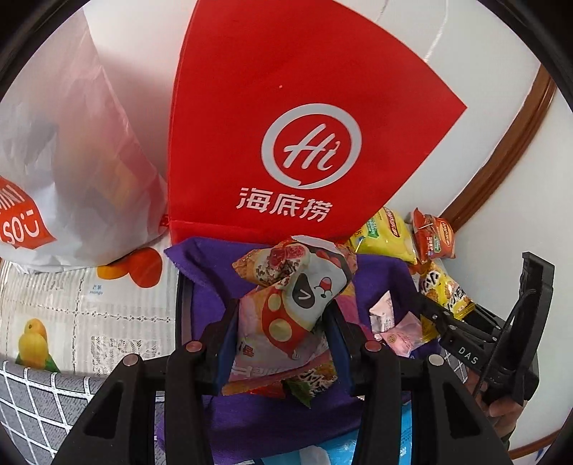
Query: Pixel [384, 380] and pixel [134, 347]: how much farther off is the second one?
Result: ~10.3cm
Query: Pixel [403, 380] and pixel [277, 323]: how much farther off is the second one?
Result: ~3.1cm
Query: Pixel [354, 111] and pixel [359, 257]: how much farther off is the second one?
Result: ~15.7cm
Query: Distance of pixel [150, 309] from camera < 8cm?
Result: No
